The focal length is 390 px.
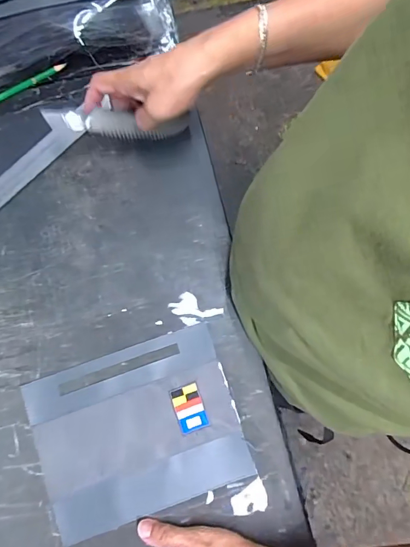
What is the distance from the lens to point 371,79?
0.238 metres

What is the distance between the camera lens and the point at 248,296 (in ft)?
1.210

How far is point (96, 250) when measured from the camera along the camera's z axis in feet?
1.545

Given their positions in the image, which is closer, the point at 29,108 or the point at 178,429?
the point at 178,429

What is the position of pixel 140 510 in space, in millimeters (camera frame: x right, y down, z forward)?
(-70, 255, 413)

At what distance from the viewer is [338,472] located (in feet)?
4.044

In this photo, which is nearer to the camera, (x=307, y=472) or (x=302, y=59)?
(x=302, y=59)

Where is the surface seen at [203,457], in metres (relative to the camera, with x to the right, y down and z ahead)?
(-0.001, 0.202, 0.422)

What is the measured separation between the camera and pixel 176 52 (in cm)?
37.7

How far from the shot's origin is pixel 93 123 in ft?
1.450

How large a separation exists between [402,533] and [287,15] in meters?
1.472

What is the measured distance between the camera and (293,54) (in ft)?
1.238

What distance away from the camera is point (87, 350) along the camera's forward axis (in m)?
0.445

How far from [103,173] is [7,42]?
0.620 ft

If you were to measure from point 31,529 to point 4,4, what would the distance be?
0.613 meters

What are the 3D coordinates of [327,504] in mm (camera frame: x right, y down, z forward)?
(390, 739, 1231)

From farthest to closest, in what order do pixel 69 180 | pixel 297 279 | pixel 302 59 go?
pixel 69 180 → pixel 302 59 → pixel 297 279

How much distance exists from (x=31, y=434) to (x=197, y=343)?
21.1cm

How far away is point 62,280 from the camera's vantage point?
0.462 metres

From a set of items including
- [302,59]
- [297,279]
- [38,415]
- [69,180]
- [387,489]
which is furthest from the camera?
[387,489]

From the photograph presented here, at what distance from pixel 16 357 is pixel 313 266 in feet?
1.172

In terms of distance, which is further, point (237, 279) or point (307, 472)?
point (307, 472)

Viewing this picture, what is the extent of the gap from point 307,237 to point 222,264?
211 millimetres
